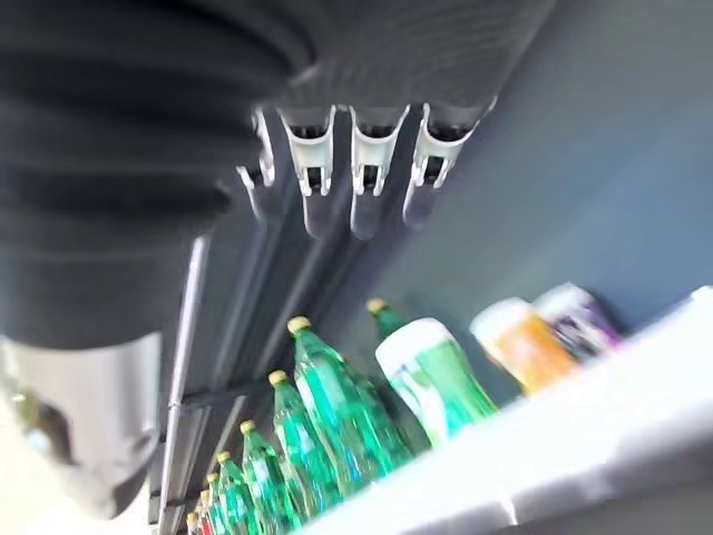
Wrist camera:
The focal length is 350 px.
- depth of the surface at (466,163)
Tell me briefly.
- From the lens, the surface at (466,163) is about 52.7 cm away.
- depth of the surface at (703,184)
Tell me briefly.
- From the lens, the surface at (703,184) is about 33.2 cm away.
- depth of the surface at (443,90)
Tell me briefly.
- From the lens, the surface at (443,90) is about 7.6 cm away.
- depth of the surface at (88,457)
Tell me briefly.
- From the lens, the surface at (88,457) is about 7.4 cm away.
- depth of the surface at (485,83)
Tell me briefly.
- From the lens, the surface at (485,83) is about 7.6 cm away.
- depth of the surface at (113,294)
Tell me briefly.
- From the lens, the surface at (113,294) is about 6.1 cm away.
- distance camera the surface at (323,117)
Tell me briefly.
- The estimated depth of the surface at (323,117) from the camera is 12.4 cm.
